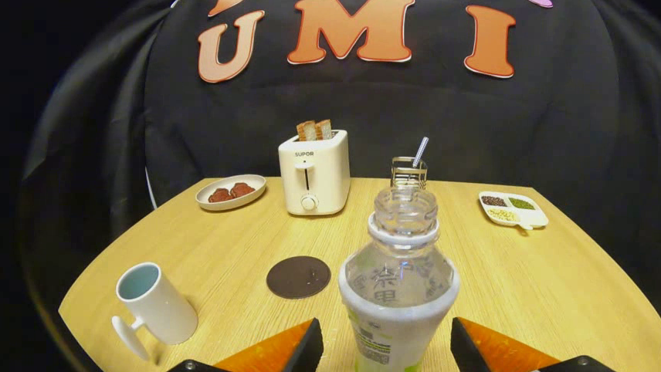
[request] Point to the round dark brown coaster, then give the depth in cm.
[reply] (298, 276), 30.7 centimeters
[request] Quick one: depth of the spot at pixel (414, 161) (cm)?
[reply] 52.5
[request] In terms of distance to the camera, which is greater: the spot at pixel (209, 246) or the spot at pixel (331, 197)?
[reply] spot at pixel (331, 197)
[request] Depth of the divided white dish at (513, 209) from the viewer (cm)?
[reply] 41.8
